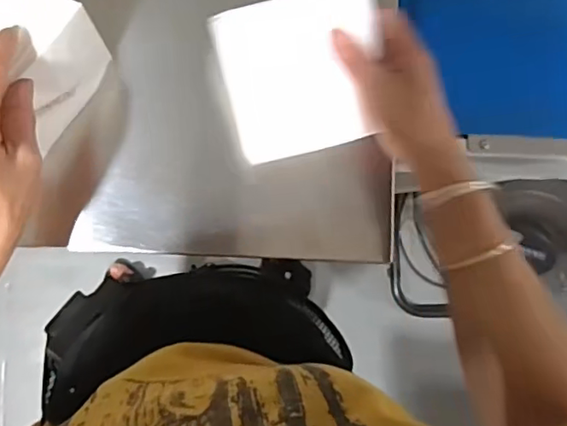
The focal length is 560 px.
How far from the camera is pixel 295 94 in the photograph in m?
0.435

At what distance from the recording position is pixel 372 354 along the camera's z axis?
1.379 metres

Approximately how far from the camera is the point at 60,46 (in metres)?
0.348

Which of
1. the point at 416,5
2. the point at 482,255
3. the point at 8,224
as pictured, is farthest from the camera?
the point at 416,5

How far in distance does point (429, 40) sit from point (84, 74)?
0.350 metres

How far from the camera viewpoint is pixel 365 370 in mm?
1371

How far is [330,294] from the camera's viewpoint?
1.432m

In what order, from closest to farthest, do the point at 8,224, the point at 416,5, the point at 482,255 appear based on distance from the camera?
the point at 8,224 → the point at 482,255 → the point at 416,5

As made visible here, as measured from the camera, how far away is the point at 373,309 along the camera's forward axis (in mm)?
1393

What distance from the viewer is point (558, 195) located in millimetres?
1111

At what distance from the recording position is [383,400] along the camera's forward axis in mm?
266

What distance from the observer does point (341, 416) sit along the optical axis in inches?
10.50

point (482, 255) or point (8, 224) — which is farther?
point (482, 255)

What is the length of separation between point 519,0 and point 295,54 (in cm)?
26.3

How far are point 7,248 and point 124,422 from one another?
0.117m

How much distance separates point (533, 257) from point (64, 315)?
89.2cm

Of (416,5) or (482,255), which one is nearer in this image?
(482,255)

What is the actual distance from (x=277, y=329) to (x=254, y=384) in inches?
11.67

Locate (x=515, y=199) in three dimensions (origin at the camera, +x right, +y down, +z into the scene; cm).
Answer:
(49.2, -3.5, 122.3)

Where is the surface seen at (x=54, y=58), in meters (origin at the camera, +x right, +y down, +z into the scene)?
(-0.151, -0.102, 0.352)

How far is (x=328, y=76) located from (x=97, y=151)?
43.2cm

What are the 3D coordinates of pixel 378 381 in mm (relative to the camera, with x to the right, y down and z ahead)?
(215, 377, 1357)
